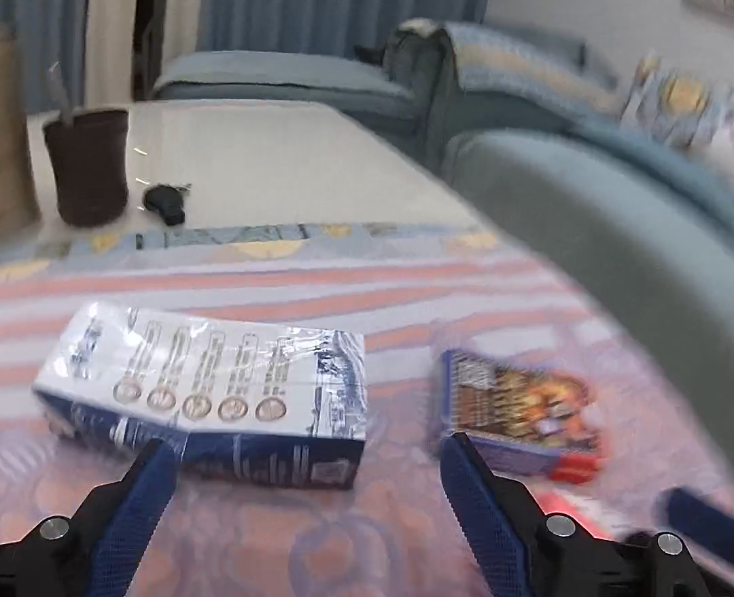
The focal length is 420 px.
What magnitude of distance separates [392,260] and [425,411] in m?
0.139

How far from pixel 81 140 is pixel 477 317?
31.6 centimetres

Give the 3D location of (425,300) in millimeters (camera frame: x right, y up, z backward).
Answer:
(38, -1, -273)

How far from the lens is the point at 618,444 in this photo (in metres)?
0.201

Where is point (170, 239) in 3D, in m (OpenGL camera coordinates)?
(-0.144, 0.046, -0.287)

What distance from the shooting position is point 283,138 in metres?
0.576

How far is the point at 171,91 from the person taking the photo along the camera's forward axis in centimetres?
82.2

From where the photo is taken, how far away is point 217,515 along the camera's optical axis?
0.438ft

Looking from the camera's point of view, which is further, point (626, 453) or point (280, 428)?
point (626, 453)

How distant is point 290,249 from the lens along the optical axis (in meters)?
0.300

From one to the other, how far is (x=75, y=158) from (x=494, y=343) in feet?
1.089

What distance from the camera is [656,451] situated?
20.1 cm

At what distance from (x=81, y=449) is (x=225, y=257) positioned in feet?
0.549

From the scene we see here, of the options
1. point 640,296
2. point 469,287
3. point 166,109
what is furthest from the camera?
point 166,109

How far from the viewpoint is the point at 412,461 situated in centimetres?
17.3

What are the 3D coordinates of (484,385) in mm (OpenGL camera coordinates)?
(59, -42, -200)

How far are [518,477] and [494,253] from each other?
22.1cm

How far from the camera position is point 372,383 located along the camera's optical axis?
20.6 cm

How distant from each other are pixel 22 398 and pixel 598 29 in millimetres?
2067

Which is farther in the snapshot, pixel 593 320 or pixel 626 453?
pixel 593 320

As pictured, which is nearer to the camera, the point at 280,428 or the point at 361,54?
the point at 280,428

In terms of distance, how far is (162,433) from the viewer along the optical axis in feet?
0.424

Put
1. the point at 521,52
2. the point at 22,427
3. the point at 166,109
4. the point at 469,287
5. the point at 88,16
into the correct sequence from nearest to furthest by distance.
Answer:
the point at 22,427
the point at 469,287
the point at 166,109
the point at 521,52
the point at 88,16
